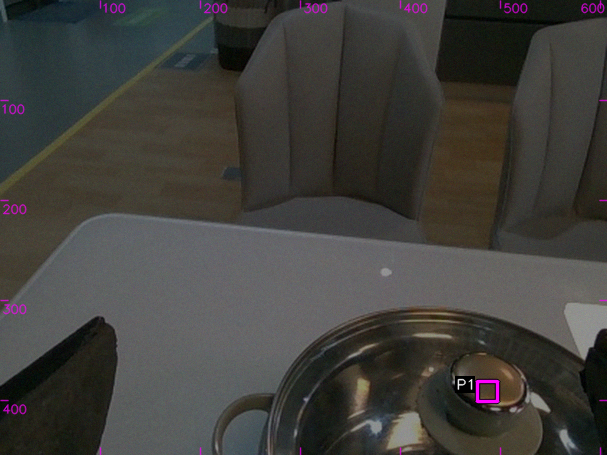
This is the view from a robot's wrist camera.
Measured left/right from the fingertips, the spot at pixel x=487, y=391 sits 9.7 centimeters to the right.
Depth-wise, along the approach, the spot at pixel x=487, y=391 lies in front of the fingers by 14.9 centimeters.
